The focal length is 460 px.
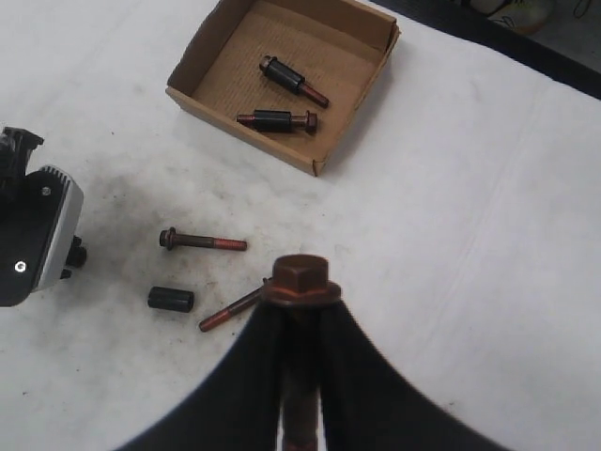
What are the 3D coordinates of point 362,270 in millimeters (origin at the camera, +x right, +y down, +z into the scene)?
(53, 57, 395)

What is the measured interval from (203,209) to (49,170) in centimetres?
15.6

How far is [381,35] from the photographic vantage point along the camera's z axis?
428mm

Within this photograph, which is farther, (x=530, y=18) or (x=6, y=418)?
(x=530, y=18)

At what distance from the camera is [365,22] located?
426 mm

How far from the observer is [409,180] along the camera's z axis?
413mm

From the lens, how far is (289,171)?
1.389 feet

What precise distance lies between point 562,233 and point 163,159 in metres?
0.36

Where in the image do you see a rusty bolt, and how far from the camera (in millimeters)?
(301,278), 107 millimeters

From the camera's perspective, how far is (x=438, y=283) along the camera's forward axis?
0.39 meters

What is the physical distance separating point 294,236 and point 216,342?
0.364 feet

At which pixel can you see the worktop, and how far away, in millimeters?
(469, 236), 397 millimeters

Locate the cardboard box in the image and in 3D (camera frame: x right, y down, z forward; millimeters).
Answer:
[236, 128], at (-57, -66, 400)

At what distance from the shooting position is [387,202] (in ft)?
1.34

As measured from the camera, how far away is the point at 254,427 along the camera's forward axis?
0.213 ft

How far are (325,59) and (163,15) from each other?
17.5 cm

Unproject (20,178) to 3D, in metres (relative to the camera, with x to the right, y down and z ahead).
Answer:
(-0.165, -0.015, 0.272)

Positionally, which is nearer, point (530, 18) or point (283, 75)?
point (283, 75)

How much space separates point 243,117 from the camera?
1.402ft
